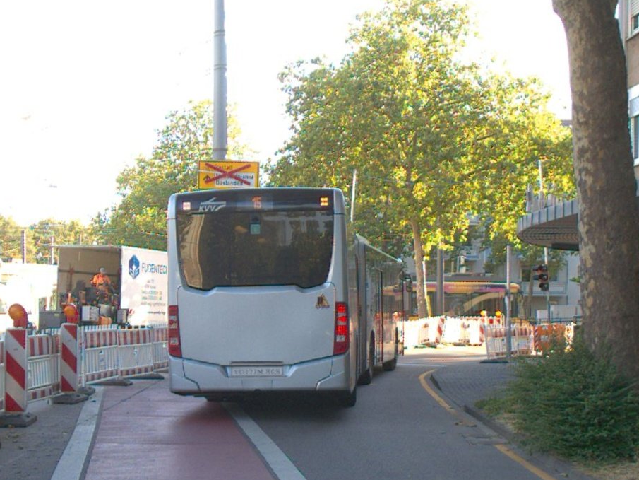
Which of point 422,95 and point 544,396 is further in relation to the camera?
point 422,95

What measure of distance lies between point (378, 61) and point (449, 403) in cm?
2718

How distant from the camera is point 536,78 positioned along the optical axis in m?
50.4

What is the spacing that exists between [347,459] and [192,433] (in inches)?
119

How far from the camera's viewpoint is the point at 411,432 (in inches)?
561

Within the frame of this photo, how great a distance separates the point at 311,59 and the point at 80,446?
3854 centimetres

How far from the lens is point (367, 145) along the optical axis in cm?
5260

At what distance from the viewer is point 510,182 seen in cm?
4788

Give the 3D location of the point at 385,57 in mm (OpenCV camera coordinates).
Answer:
(2583, -6784, 45181)

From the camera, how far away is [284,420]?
1554cm

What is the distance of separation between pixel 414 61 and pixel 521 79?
5716 millimetres

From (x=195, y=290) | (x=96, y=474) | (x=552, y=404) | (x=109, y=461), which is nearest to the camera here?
(x=96, y=474)

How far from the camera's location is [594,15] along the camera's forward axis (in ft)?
39.2

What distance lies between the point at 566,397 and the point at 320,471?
2.63m

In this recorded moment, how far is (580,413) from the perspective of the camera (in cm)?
1128

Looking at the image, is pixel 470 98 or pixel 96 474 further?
pixel 470 98

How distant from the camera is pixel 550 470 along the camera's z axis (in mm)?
11073

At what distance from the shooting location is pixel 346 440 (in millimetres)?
13318

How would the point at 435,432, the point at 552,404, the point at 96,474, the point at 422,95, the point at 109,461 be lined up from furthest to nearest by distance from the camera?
1. the point at 422,95
2. the point at 435,432
3. the point at 552,404
4. the point at 109,461
5. the point at 96,474

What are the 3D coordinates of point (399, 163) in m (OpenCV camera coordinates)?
(3.23, -2.93, 46.39)

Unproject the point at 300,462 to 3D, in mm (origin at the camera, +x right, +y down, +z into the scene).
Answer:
(-190, 2129, 11371)

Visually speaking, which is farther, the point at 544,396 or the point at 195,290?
the point at 195,290

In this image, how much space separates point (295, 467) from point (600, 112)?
472cm
